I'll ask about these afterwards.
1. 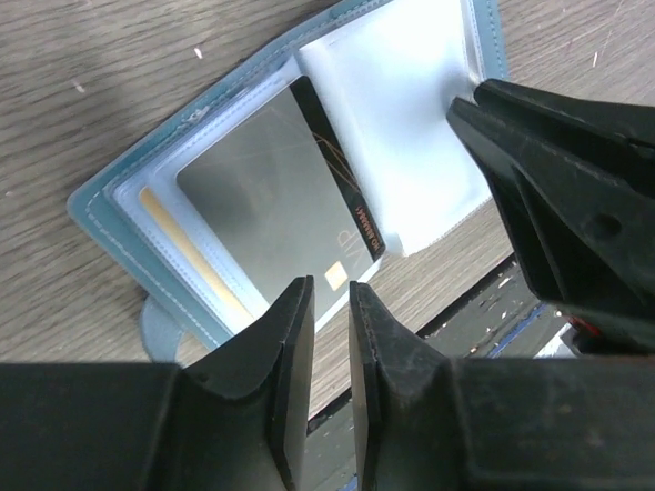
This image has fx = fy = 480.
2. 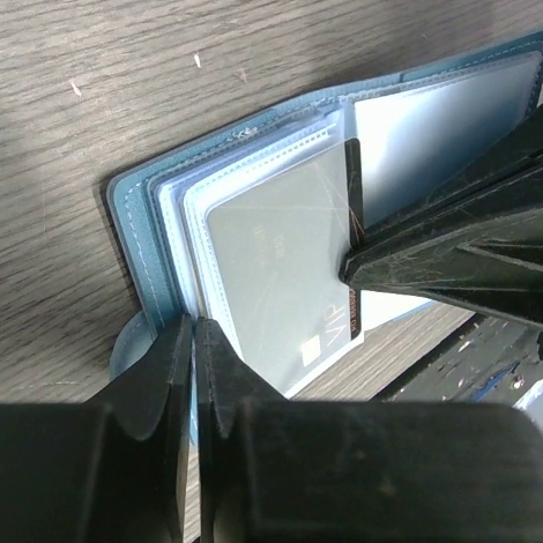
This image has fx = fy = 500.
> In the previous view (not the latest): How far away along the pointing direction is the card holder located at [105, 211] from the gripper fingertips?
0.9cm
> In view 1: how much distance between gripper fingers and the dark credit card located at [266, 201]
3.5cm
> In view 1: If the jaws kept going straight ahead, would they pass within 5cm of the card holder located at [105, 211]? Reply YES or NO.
NO
